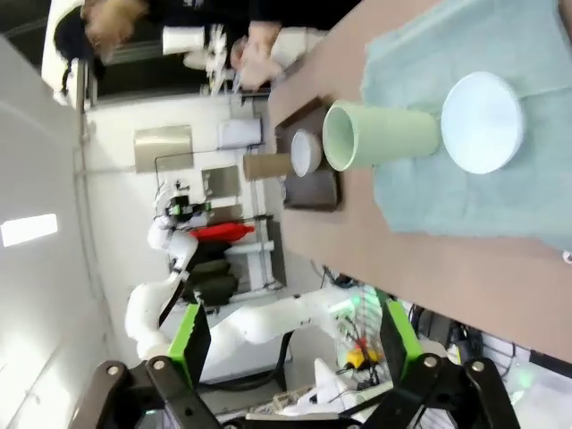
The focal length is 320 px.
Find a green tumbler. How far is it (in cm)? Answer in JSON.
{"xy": [380, 136], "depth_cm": 38.7}
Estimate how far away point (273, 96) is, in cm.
111.3
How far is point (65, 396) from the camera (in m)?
2.445
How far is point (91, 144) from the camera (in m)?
4.156
